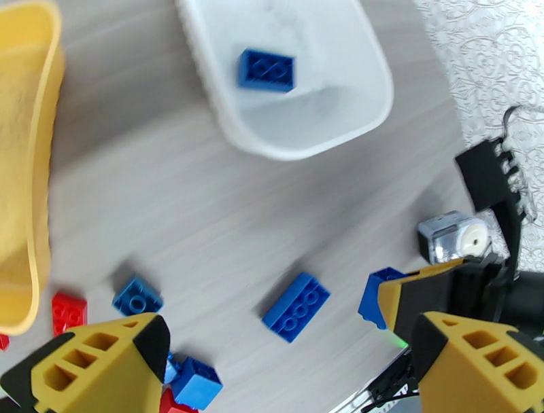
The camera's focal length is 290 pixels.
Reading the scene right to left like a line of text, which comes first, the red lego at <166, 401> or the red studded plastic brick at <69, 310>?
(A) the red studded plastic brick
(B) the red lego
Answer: (B) the red lego
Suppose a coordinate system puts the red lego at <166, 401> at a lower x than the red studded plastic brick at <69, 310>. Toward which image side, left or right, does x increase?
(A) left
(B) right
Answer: (A) left
